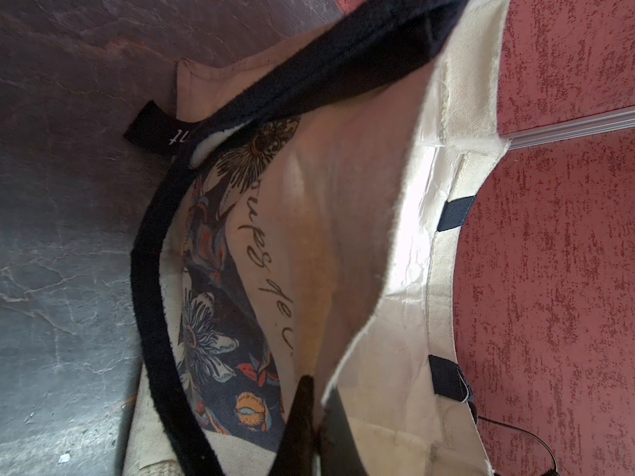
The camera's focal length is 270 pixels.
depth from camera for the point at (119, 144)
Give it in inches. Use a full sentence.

The distance from the camera to the point at (119, 144) is 8.2 in.

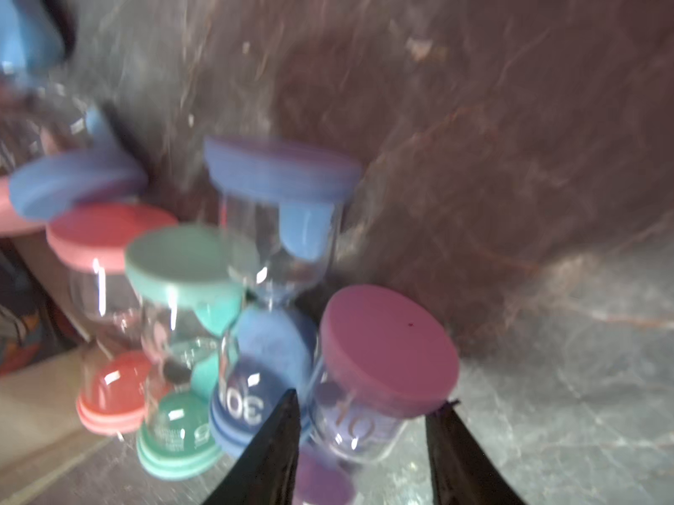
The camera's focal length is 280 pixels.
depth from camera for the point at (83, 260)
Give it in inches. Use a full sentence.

The distance from the camera to the point at (83, 260) is 4.3 in.

